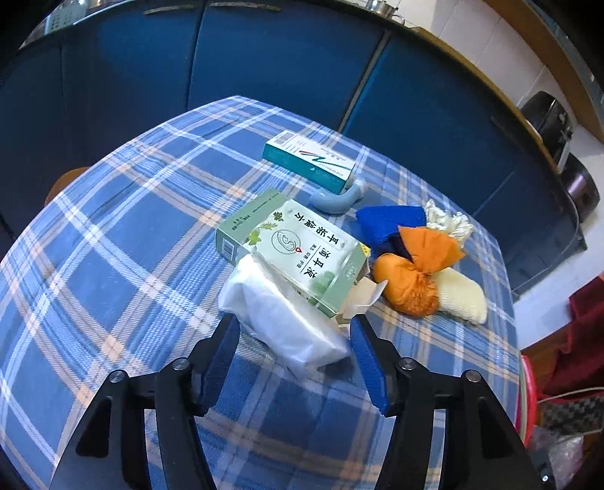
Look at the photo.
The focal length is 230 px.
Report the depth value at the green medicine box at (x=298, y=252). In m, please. 0.136 meters
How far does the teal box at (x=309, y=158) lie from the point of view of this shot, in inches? 8.4 inches
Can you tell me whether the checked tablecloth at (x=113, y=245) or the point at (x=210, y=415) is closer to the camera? the point at (x=210, y=415)
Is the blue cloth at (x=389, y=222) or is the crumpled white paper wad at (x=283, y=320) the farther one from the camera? the blue cloth
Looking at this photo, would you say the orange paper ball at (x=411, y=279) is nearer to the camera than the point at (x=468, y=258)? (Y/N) Y
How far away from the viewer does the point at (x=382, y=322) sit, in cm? 15.8 centimeters
